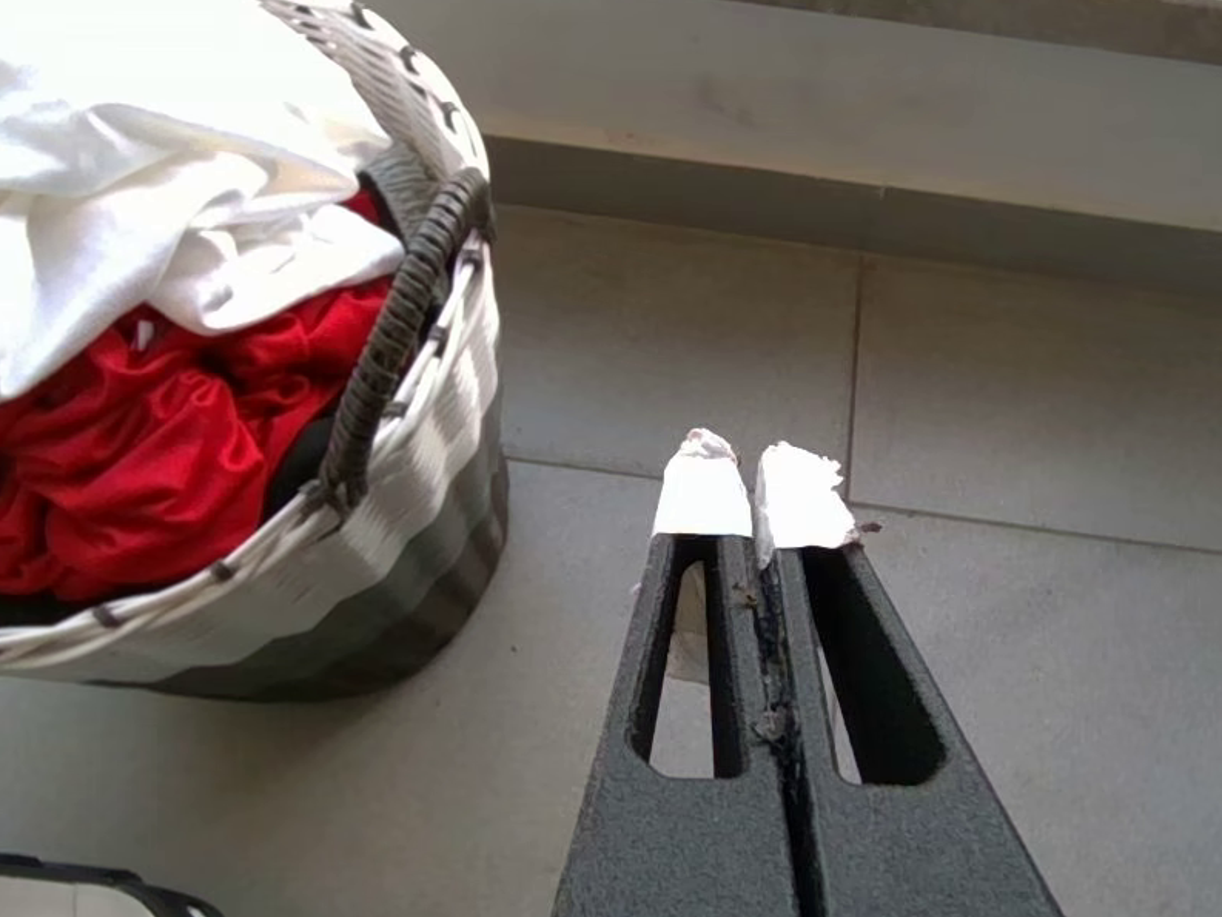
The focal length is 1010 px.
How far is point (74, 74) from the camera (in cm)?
33.8
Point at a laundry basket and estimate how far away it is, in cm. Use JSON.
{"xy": [325, 611], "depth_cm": 46.7}
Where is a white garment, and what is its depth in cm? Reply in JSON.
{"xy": [51, 144], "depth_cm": 33.7}
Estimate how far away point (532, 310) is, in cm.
82.0
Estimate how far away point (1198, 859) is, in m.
0.67
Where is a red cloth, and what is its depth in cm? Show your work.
Pixel: (85, 490)
Edges: (63, 369), (141, 585)
Apparent size = √((141 - 63)² + (585 - 369)²) = 230 px
Physical size ≈ 8.3 cm
Distance = focal length × physical size / apparent size = 1010 × 8.3 / 230 = 36.4 cm
